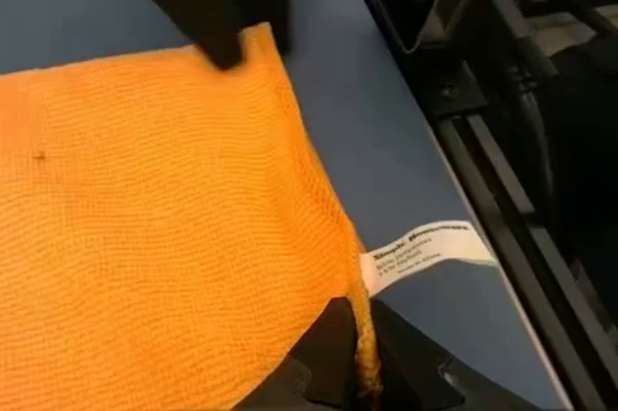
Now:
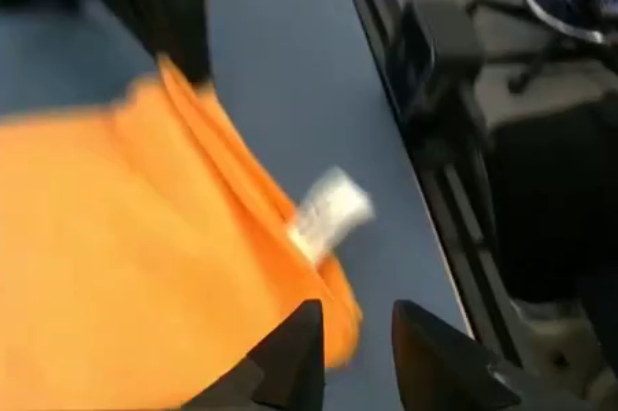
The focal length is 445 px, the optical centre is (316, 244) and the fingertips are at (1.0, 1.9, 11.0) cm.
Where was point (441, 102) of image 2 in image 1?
[461, 20]
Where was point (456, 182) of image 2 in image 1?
[488, 139]
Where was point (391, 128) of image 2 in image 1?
[393, 70]
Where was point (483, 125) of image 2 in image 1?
[532, 45]
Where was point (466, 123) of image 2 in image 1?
[507, 45]
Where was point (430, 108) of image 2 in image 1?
[447, 32]
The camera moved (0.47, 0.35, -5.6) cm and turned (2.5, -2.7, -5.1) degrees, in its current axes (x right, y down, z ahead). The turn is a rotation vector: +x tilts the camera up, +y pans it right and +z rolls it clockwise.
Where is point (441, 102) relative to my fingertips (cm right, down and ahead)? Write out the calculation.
Match in image 1: (461, 20)
Lens distortion: small
Without the rotation = (461, 20) rotated by (-2.5, 2.7, 5.1) degrees = (500, 55)
Disparity in x = 500 - 441 = 59 px
Pixels from centre = 500 - 316 = 184 px
Depth = (focal length · move right - pixels from centre · move ahead) / disparity = (445 · 0.47 - 184 · (-5.6)) / 59 = (209.15 - (-1030.4)) / 59 = 1239.55 / 59 = 21.0 cm
Right of the camera = (x - centre x) · depth / focal length = (441 - 316) · 21.0 / 445 = 5.9 cm
Down from the camera = (y - centre y) · depth / focal length = (102 - 244) · 21.0 / 445 = -6.7 cm
From the fingertips = (right, down, depth) - fingertips = (5.9, -6.7, 21.0) - (1.0, 1.9, 11.0) = (4.9, -8.6, 10.0) cm
If I closed now, would that point be between the fingertips? no
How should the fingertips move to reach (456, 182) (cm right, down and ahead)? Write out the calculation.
Match in image 1: (488, 139)
Lens distortion: small
Without the rotation = (488, 139) rotated by (-2.5, 2.7, 5.1) degrees = (519, 174)
Disparity in x = 519 - 456 = 63 px
Pixels from centre = 519 - 316 = 203 px
Depth = (focal length · move right - pixels from centre · move ahead) / disparity = (445 · 0.47 - 203 · (-5.6)) / 63 = (209.15 - (-1136.8)) / 63 = 1345.95 / 63 = 21.4 cm
Right of the camera = (x - centre x) · depth / focal length = (456 - 316) · 21.4 / 445 = 6.7 cm
Down from the camera = (y - centre y) · depth / focal length = (182 - 244) · 21.4 / 445 = -3.0 cm
From the fingertips = (right, down, depth) - fingertips = (6.7, -3.0, 21.4) - (1.0, 1.9, 11.0) = (5.7, -4.9, 10.4) cm
If I closed now, would that point be between the fingertips? no
